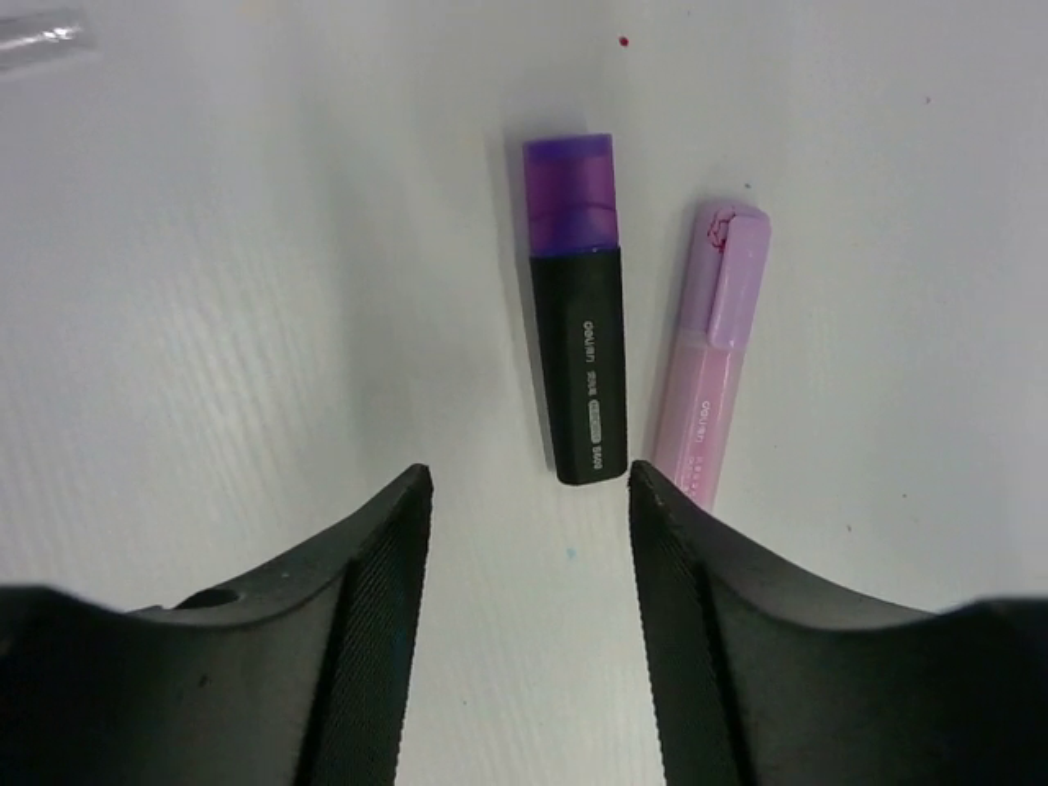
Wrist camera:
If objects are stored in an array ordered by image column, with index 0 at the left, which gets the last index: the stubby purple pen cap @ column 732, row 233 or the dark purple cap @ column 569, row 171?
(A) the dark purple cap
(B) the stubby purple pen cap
B
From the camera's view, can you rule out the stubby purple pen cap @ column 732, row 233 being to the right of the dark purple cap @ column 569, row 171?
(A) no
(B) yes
A
